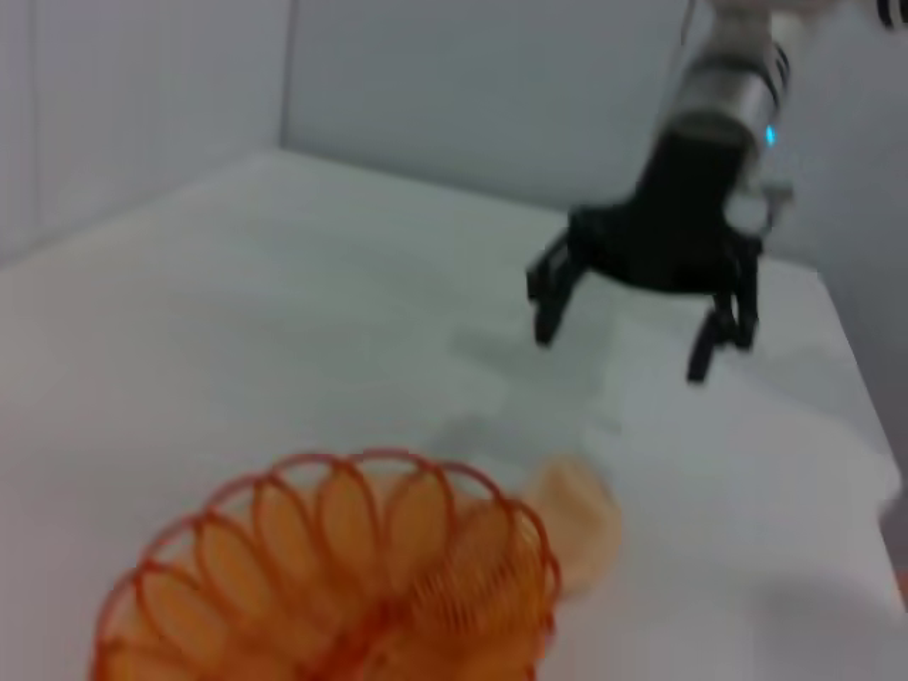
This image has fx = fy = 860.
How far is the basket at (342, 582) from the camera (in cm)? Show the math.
Physical size ≈ 15.7 cm
Edge pixels: (136, 565), (558, 565)
Size in the image = 558 - 136 = 422 px
Depth = focal length * physical size / size in the image = 860 * 15.7 / 422 = 32.0 cm
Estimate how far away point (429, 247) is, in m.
0.748
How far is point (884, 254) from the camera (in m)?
0.862
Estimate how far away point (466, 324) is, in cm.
62.1
